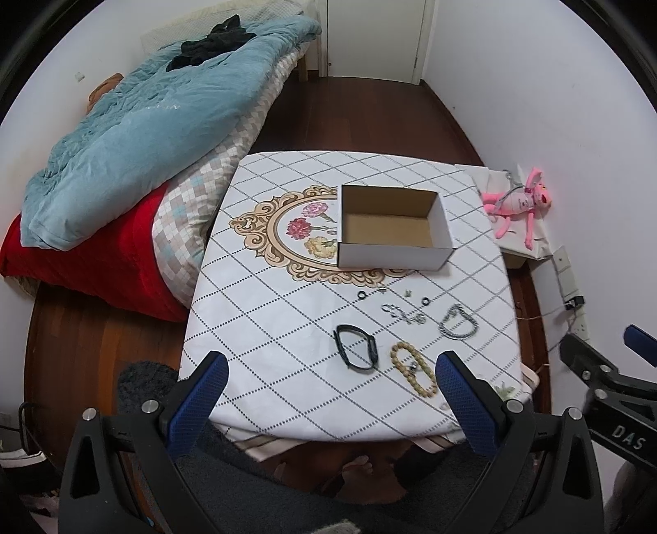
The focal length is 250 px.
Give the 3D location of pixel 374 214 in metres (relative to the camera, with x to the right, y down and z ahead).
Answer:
(0.081, -0.119, 0.448)

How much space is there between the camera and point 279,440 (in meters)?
0.302

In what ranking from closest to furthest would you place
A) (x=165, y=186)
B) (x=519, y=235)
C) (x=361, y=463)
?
(x=165, y=186) < (x=361, y=463) < (x=519, y=235)

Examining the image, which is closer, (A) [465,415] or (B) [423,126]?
(A) [465,415]

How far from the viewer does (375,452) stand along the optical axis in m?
0.613

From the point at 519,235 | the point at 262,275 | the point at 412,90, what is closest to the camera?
the point at 262,275

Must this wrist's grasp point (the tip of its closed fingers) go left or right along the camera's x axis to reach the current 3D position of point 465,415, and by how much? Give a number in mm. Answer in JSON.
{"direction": "right", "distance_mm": 52}

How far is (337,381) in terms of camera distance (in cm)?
32.6

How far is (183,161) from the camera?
17.04 inches

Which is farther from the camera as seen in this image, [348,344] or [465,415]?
[348,344]

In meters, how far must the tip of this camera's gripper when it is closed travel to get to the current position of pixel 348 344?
0.228

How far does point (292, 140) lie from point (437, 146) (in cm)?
85.3

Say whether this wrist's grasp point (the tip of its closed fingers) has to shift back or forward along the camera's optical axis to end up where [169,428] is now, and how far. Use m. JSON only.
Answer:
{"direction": "back", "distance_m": 0.074}

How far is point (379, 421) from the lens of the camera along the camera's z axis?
0.301 m

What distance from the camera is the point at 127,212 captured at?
378 mm

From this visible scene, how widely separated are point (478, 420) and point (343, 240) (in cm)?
37.4

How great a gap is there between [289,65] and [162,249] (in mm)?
1183

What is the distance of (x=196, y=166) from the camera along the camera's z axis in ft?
1.574

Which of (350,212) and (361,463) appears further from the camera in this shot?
(361,463)

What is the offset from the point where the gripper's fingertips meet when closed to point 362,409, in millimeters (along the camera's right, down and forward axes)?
(43, 142, 179)

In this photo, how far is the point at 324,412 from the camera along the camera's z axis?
1.008 feet

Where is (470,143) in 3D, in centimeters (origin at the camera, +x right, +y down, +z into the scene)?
(84.0, -81.4, 118.1)

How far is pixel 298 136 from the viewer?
126.2cm

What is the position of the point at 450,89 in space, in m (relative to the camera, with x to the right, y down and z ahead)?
(0.850, -1.350, 1.260)

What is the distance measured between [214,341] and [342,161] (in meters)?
0.445

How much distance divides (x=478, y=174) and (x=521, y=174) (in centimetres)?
19.7

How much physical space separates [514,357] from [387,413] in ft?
0.791
